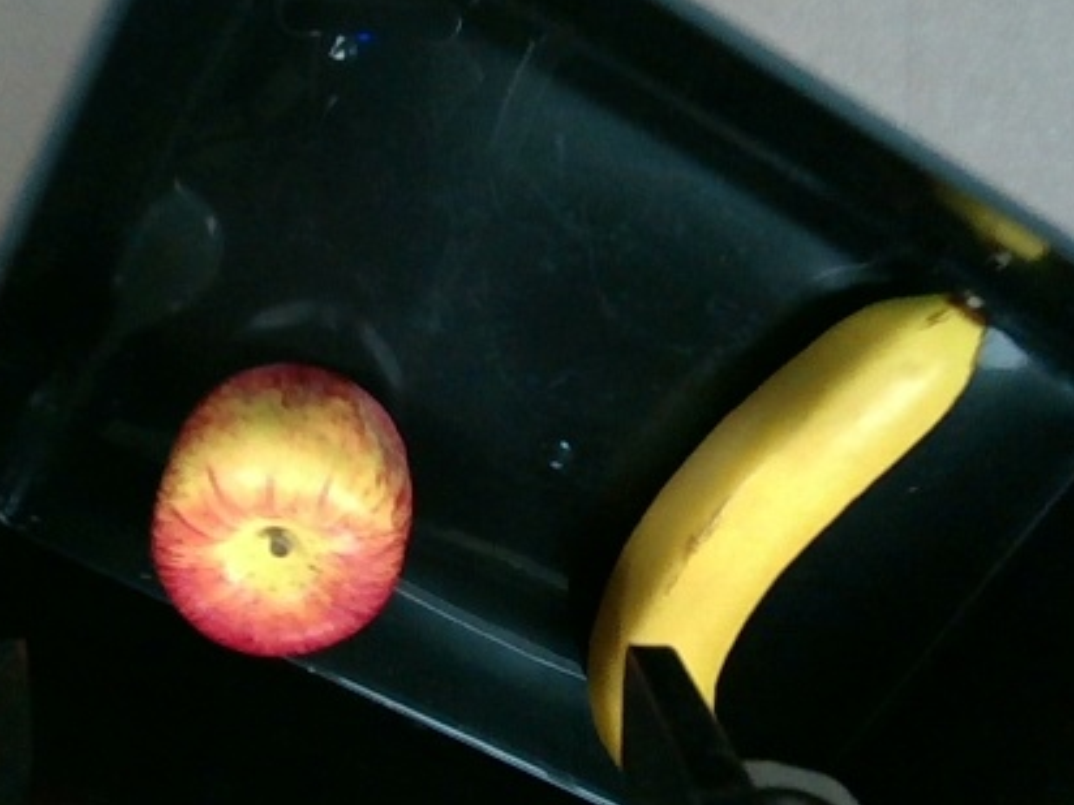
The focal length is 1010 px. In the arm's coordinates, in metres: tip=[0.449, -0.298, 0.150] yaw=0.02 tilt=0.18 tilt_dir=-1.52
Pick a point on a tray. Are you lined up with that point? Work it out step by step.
Tray: at (389, 136)
Where the gripper would land: (345, 467)
Offset right in the picture ≈ 0.013 m
Offset up in the picture ≈ 0.077 m
Picture right, in the arm's axes = (cos(yaw), sin(yaw)) = (cos(0.02), sin(0.02)) = (1.000, 0.020)
Picture up, in the arm's axes = (-sin(yaw), cos(yaw)) = (-0.020, 1.000)
Move = offset right × picture right + offset up × picture up = 0.013 × (1.000, 0.020) + 0.077 × (-0.020, 1.000) = (0.011, 0.077) m
New position = tip + move = (0.449, -0.298) + (0.011, 0.077) = (0.460, -0.221) m
Distance to move = √(0.011² + 0.077²) = 0.078 m
Lined up (within 0.02 m)? 0.078 ≥ 0.02, so no
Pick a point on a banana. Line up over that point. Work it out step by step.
Banana: at (845, 410)
Where the gripper would land: (345, 467)
Offset right in the picture ≈ 0.138 m
Offset up in the picture ≈ 0.002 m
Picture right, in the arm's axes = (cos(yaw), sin(yaw)) = (cos(0.02), sin(0.02)) = (1.000, 0.020)
Picture up, in the arm's axes = (-sin(yaw), cos(yaw)) = (-0.020, 1.000)
Move = offset right × picture right + offset up × picture up = 0.138 × (1.000, 0.020) + 0.002 × (-0.020, 1.000) = (0.138, 0.005) m
New position = tip + move = (0.449, -0.298) + (0.138, 0.005) = (0.587, -0.293) m
Distance to move = √(0.138² + 0.005²) = 0.138 m
Lined up already (within 0.02 m)? 0.138 ≥ 0.02, so no
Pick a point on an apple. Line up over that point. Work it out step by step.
Apple: at (280, 530)
Where the gripper would land: (345, 467)
Offset right in the picture ≈ -0.017 m
Offset up in the picture ≈ -0.015 m
Picture right, in the arm's axes = (cos(yaw), sin(yaw)) = (cos(0.02), sin(0.02)) = (1.000, 0.020)
Picture up, in the arm's axes = (-sin(yaw), cos(yaw)) = (-0.020, 1.000)
Move = offset right × picture right + offset up × picture up = -0.017 × (1.000, 0.020) + (-0.015) × (-0.020, 1.000) = (-0.017, -0.015) m
New position = tip + move = (0.449, -0.298) + (-0.017, -0.015) = (0.432, -0.313) m
Distance to move = √((-0.017)² + (-0.015)²) = 0.023 m
Lined up already (within 0.02 m)? 0.023 ≥ 0.02, so no
